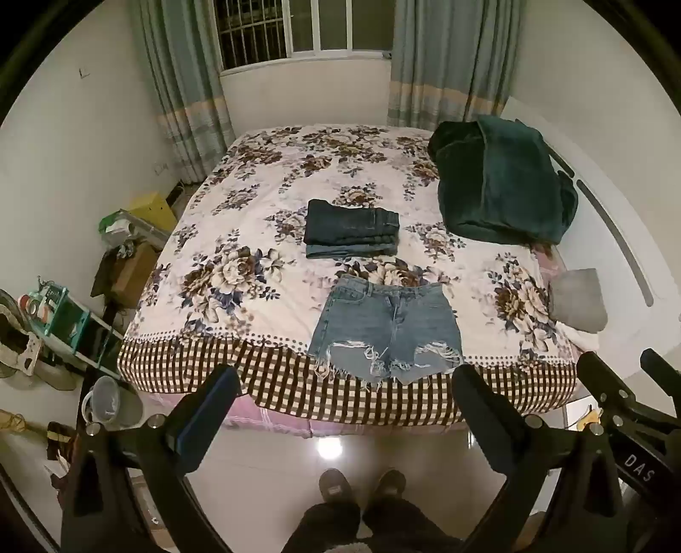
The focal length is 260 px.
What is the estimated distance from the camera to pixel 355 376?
681mm

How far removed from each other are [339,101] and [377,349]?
5.927ft

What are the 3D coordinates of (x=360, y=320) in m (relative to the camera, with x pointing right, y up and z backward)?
(0.052, -0.096, -0.773)

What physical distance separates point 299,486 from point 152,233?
1768mm

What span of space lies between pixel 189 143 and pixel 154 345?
1.888 metres

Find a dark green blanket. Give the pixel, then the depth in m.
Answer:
[502, 187], 0.846 m

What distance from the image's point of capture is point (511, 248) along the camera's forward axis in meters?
0.961

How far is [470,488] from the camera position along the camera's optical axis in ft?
2.652

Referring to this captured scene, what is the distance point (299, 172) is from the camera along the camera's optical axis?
123.1 cm

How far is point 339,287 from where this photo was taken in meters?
0.841

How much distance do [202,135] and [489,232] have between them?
221.3cm

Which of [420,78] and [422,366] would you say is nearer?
[422,366]

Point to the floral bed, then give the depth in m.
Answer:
[256, 238], 0.970 m

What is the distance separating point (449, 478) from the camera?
0.852 m

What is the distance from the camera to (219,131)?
1702 millimetres

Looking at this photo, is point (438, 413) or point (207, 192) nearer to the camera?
point (438, 413)

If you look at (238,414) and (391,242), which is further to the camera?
(391,242)

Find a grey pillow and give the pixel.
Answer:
(579, 304)

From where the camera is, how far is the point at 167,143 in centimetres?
171.8

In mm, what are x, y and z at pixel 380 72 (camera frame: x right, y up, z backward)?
(266, 1549, -1376)

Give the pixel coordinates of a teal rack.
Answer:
[64, 315]
